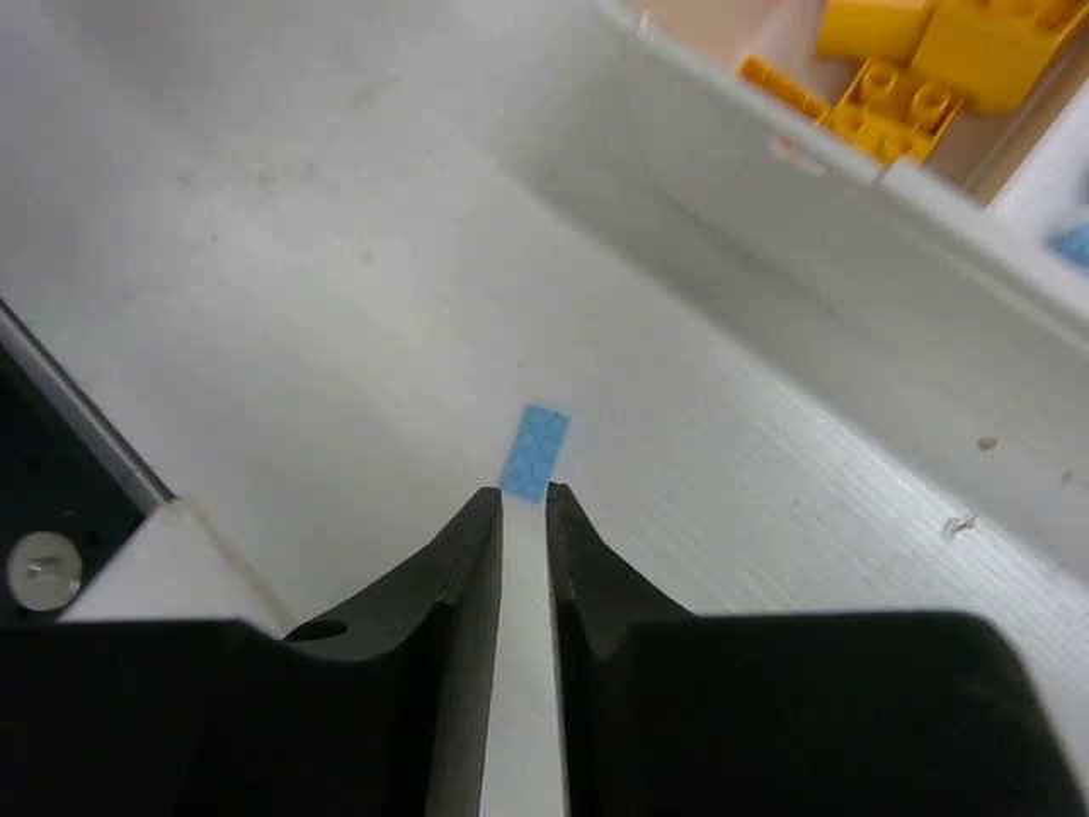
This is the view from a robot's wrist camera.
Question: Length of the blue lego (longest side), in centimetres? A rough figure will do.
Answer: 3

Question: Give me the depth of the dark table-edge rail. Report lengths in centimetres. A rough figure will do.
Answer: 25

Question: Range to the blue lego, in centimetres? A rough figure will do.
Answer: 23

